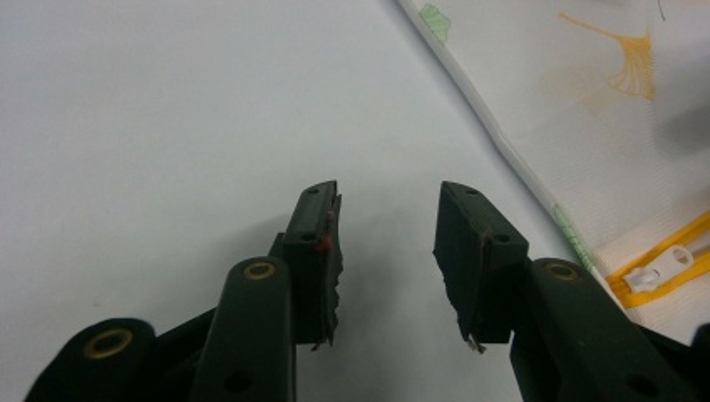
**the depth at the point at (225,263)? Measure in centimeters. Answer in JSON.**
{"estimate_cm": 12.4}

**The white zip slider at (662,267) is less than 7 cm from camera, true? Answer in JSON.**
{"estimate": false}

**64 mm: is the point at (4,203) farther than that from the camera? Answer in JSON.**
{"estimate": true}

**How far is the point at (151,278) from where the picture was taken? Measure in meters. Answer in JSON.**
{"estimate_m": 0.119}

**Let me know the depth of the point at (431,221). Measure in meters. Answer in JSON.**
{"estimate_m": 0.139}

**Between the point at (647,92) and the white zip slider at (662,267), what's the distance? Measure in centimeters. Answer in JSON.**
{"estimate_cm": 9.8}

